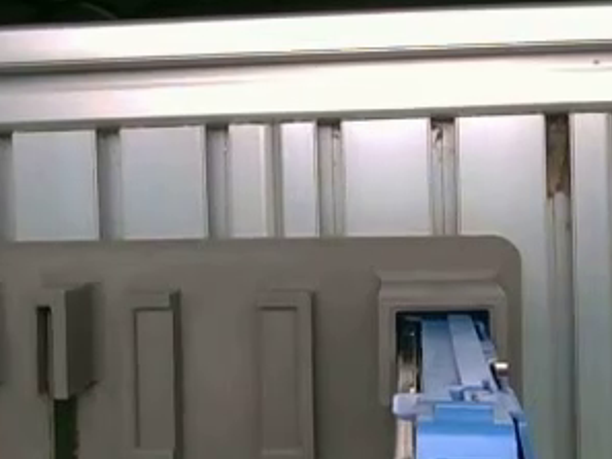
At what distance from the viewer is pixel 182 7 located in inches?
44.77

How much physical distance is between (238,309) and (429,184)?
0.259 feet

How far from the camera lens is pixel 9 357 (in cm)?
29.0

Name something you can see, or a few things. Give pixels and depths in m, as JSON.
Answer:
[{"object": "disk", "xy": [458, 392], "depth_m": 0.168}, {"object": "grey holder plate", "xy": [217, 289], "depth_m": 0.285}]

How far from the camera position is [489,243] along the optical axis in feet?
0.90

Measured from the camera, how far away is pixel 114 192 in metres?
0.30

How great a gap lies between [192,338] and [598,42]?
0.566ft

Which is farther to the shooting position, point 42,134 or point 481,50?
point 42,134

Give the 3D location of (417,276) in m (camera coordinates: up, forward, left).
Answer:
(-0.016, 0.274, -0.038)

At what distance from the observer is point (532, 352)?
0.28 metres

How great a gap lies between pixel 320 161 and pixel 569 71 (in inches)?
3.64

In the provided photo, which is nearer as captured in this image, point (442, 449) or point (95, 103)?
point (442, 449)

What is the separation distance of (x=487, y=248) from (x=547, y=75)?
63 mm

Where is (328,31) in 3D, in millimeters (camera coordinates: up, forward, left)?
(69, 281, -8)

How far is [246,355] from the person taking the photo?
0.28 meters

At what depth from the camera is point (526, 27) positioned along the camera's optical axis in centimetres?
27.2

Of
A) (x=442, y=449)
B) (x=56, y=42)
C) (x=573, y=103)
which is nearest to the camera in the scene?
(x=442, y=449)

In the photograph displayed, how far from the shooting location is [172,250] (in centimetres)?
28.8
